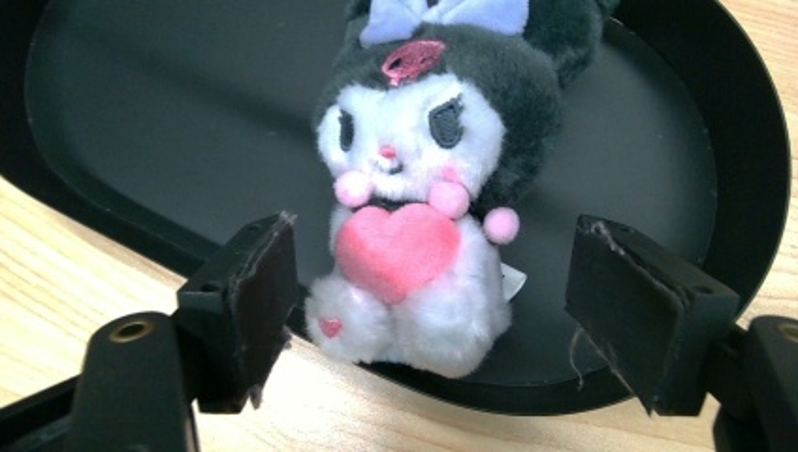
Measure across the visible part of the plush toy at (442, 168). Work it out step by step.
Physical size ≈ 6.5 cm
Endpoints: (314, 126), (521, 195)
Apparent size = √((521 - 314)² + (195 - 126)²) = 218 px
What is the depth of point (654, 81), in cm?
14.8
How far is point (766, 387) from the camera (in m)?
0.056
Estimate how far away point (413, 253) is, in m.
0.097
